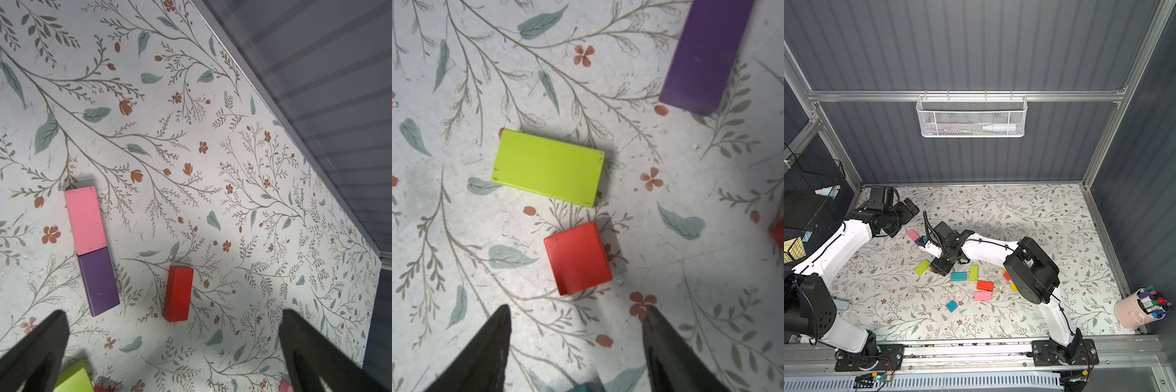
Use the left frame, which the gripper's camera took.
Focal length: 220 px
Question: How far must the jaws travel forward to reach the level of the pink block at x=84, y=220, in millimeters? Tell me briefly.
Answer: Close to 118 millimetres.

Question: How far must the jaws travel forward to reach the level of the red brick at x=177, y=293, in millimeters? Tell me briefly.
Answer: Close to 126 millimetres.

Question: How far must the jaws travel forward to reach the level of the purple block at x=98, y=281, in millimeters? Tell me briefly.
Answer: Close to 97 millimetres.

